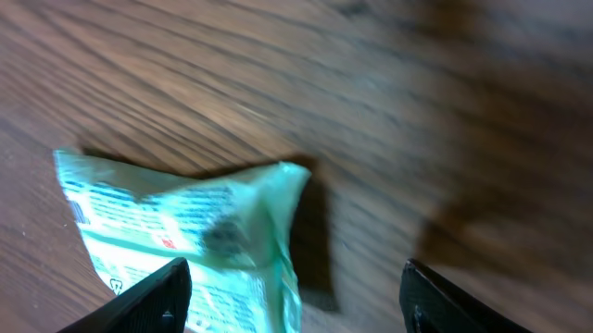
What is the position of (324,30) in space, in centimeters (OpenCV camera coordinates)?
(0.9, -4.1, 9.0)

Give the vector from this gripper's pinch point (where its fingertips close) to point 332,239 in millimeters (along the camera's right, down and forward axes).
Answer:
(15, -7, 19)

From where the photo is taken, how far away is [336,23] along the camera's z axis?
0.088 metres

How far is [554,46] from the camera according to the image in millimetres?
71

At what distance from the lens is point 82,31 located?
127mm

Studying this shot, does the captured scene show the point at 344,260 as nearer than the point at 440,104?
No

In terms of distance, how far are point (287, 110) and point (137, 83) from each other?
6.8cm

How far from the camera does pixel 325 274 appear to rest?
120 millimetres

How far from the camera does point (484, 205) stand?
89mm

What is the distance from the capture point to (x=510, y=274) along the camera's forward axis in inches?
3.63

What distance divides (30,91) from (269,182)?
0.146m

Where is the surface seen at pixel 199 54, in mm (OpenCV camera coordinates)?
(-34, -40, 109)

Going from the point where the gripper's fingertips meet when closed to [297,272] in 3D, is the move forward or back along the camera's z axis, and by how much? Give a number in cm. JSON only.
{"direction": "forward", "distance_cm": 3.1}

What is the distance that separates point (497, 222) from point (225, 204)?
8.4cm

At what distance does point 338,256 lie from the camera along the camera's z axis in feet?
0.377

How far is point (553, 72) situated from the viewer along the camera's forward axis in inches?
2.86

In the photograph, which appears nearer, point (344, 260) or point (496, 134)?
point (496, 134)

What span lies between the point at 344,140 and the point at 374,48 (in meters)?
0.029

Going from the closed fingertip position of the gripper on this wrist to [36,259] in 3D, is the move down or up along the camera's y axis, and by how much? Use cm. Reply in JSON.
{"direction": "down", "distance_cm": 3.5}

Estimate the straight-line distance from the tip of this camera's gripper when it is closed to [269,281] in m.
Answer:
0.016

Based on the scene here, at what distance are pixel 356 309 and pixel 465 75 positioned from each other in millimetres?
94

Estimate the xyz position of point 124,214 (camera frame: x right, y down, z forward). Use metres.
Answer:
(-0.068, 0.020, 0.120)

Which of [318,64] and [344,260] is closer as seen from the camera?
[318,64]

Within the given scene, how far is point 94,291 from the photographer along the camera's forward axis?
201 millimetres

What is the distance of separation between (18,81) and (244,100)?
0.135 metres
